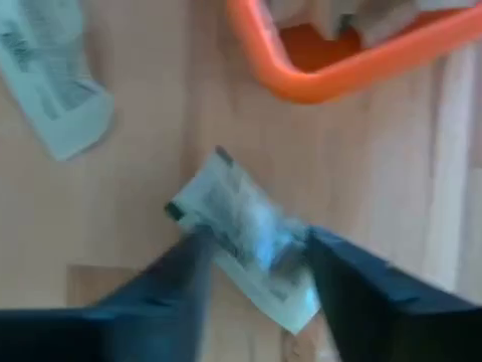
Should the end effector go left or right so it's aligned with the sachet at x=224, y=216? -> left
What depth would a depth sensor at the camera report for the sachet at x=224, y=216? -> approximately 92 mm
